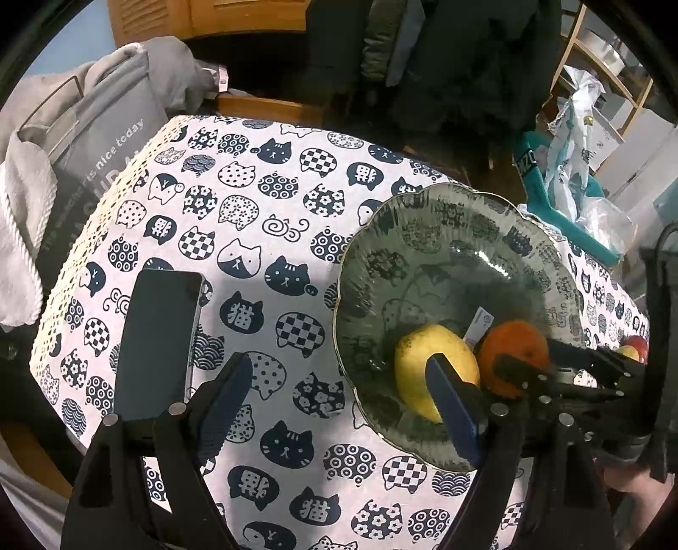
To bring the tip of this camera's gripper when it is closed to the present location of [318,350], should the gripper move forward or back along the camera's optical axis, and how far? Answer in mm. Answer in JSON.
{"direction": "forward", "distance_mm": 77}

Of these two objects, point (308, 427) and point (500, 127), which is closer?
point (308, 427)

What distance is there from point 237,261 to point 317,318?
0.293 ft

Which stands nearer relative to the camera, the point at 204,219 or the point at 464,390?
the point at 464,390

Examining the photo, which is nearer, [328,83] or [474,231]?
[474,231]

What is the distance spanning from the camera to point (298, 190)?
0.252 meters

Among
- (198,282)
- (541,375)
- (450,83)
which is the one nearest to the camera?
(541,375)

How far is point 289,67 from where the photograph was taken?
0.517 m

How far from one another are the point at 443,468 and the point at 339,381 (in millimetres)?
107

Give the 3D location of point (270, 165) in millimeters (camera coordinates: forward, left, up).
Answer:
(255, 72, 131)

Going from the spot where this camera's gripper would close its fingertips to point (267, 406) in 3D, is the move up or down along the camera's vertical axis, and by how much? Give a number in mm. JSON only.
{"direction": "down", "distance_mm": 59}

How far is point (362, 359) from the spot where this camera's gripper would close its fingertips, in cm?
8.0

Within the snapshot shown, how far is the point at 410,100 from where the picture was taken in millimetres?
333

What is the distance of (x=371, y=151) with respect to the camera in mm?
263

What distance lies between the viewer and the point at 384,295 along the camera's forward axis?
0.754 ft

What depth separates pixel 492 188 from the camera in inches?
19.39

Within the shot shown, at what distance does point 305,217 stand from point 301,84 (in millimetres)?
355

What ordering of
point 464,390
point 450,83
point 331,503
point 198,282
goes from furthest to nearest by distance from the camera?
point 450,83
point 198,282
point 331,503
point 464,390

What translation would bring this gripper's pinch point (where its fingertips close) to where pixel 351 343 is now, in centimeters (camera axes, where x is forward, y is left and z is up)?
(7.6, -1.2, -1.2)

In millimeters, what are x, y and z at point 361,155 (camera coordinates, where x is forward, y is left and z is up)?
(261, -27, 143)

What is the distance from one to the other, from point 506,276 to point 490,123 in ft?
1.220

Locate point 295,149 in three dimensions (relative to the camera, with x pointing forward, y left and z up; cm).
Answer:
(25.8, 4.6, 15.0)

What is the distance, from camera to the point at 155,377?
16.4cm

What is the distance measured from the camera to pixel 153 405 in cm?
15.4

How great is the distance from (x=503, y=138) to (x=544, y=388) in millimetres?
520

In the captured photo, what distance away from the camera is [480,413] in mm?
69

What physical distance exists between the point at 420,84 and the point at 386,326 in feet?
1.219
